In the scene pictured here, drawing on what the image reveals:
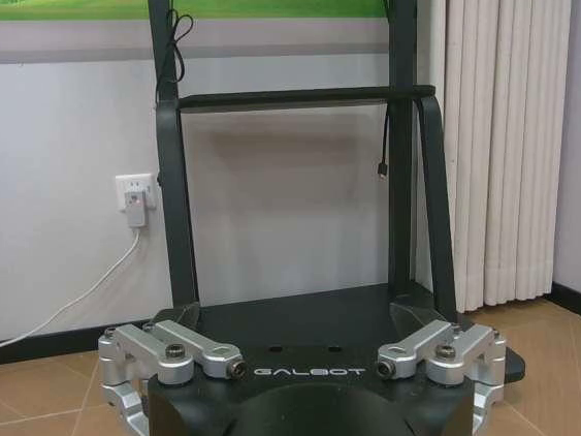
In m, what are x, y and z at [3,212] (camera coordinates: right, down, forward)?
(-0.654, -0.013, 0.885)

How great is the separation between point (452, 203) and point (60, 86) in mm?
949

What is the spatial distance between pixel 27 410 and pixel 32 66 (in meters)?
0.719

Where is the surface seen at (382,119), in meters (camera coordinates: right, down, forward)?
(0.241, -0.260, 1.073)

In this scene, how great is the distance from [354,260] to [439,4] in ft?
2.175

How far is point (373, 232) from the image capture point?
1.139 m

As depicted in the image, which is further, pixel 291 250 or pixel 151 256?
pixel 291 250

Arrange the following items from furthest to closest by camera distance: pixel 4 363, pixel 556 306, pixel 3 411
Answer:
pixel 556 306 > pixel 4 363 > pixel 3 411

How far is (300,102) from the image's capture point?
755mm

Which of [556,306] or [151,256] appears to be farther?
[556,306]

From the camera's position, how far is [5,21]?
31.84 inches

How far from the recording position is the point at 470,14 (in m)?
0.918

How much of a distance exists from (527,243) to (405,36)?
2.063ft

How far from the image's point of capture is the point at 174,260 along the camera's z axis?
71.9 centimetres

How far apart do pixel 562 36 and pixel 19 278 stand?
1.425 meters

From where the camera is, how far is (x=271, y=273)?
1.087 meters

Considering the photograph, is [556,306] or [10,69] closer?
[10,69]

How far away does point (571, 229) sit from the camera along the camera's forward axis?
3.558 ft

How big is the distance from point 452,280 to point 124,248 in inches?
29.66

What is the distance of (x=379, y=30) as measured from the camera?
1.021 metres

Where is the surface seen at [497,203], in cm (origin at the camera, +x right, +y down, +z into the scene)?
(52.6, -3.8, 103.8)

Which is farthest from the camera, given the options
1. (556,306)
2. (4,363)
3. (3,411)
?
(556,306)

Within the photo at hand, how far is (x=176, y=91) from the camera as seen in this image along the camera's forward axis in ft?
2.657
